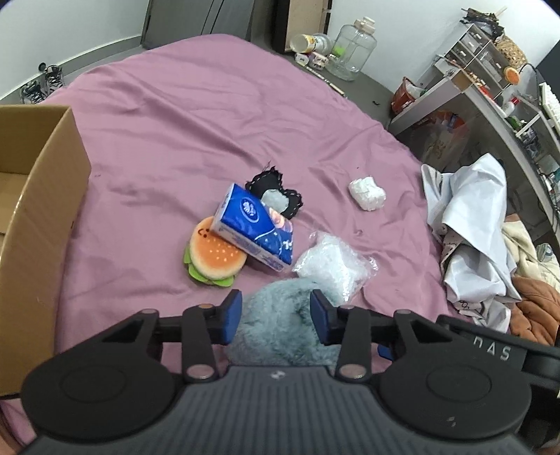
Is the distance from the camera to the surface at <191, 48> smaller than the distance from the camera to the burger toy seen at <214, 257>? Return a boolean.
false
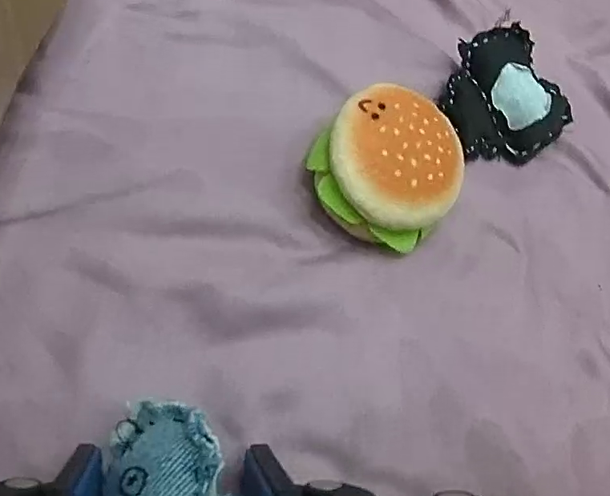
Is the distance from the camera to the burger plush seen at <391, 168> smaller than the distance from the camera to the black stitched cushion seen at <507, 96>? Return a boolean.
true
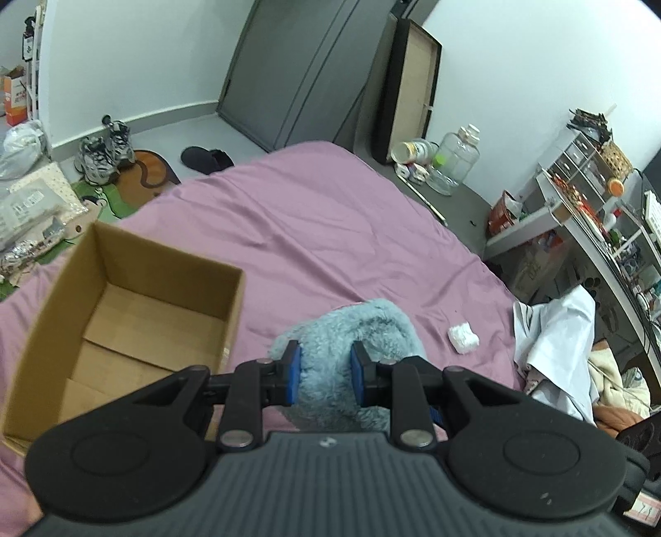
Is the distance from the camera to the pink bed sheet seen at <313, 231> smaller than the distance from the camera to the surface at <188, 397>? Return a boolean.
false
